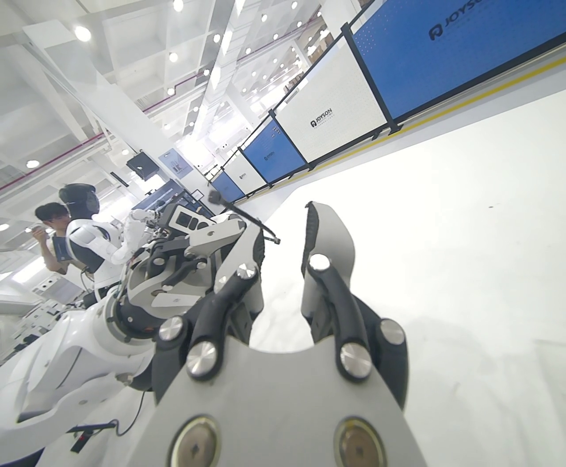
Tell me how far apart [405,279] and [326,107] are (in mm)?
2601

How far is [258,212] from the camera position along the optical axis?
10.383ft

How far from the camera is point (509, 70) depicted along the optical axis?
1468mm

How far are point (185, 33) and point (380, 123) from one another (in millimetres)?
6675

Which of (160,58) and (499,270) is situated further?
(160,58)

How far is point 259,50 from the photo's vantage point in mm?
6522

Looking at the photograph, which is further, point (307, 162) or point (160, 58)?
point (160, 58)

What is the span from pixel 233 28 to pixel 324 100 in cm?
610.0

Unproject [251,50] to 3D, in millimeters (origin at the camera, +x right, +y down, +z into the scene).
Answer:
(-1151, -5678, 6516)

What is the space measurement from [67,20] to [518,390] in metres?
7.102

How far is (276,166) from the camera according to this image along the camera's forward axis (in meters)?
3.445

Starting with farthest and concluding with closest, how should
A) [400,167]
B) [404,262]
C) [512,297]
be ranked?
1. [400,167]
2. [404,262]
3. [512,297]

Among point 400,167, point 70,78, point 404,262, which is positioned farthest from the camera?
point 70,78

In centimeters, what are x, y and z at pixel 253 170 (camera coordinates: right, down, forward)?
(-62.4, -101.9, 383.1)

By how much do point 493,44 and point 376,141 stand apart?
0.973m

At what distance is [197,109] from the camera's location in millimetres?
6995

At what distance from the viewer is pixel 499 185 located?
22.4 centimetres

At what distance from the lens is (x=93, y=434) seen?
5.865 ft

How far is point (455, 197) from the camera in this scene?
0.824 ft

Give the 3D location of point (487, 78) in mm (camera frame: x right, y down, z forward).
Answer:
(1557, -1118, 1551)

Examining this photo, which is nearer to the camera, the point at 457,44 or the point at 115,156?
the point at 457,44

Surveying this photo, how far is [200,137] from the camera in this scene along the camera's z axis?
6.843 metres

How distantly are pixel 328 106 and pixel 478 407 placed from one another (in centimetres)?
269.2
